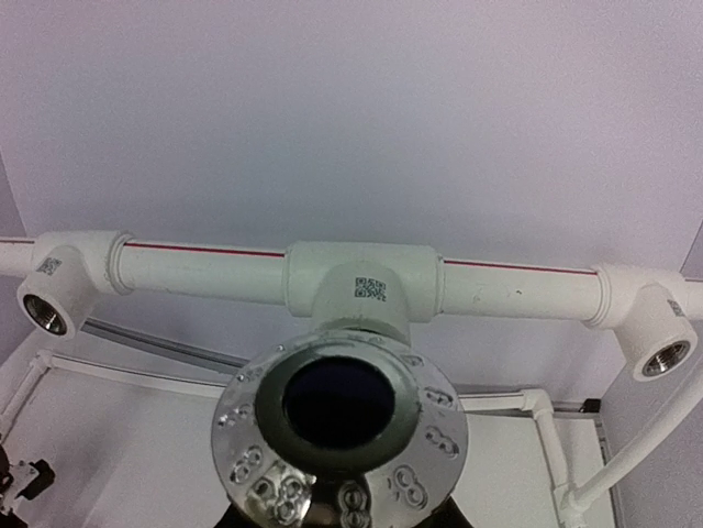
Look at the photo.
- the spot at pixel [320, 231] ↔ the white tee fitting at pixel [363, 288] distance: 33.1 cm
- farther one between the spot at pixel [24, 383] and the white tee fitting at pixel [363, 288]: the spot at pixel [24, 383]
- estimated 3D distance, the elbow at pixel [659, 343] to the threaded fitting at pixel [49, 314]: 28.2 cm
